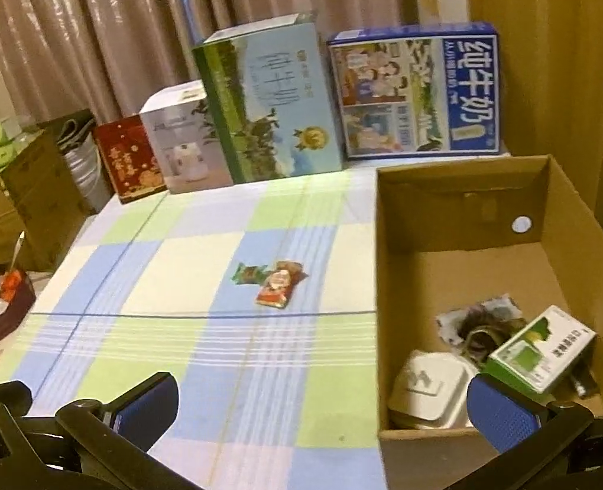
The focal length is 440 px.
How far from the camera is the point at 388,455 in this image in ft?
0.807

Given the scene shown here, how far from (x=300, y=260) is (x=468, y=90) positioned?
38.8 centimetres

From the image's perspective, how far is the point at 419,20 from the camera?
1.352 meters

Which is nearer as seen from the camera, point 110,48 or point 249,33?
point 249,33

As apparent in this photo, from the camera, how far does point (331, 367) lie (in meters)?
0.445

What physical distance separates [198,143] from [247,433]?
1.703ft

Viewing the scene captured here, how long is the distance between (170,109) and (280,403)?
0.528 m

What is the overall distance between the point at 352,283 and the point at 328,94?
0.318 metres

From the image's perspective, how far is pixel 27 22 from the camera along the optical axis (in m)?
1.478

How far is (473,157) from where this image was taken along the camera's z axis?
0.718 metres

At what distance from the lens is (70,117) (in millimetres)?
1600

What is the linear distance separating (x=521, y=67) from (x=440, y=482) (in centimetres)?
72.4

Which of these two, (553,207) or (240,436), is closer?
(240,436)

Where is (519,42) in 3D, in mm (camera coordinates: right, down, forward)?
(386, -372, 667)

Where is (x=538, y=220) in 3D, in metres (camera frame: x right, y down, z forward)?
(0.294, -0.034, 0.495)

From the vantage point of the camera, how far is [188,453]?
391mm

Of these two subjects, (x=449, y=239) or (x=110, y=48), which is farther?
(x=110, y=48)

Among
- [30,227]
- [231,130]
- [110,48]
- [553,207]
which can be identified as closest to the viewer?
[553,207]

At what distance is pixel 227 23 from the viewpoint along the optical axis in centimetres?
144.4

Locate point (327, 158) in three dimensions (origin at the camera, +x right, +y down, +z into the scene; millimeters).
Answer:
(43, -149, 746)

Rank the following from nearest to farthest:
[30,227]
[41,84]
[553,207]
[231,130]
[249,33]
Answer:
[553,207]
[249,33]
[231,130]
[30,227]
[41,84]

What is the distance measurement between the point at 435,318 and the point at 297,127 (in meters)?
0.405

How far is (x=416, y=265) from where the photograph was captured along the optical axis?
0.532 metres
